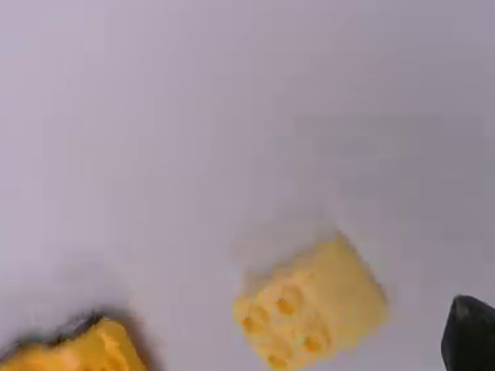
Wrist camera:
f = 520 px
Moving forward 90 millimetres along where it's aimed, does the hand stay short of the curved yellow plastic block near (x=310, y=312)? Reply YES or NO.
NO
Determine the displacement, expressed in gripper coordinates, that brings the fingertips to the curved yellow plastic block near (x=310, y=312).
4.1 centimetres right; 6.1 centimetres down; 6.7 centimetres forward
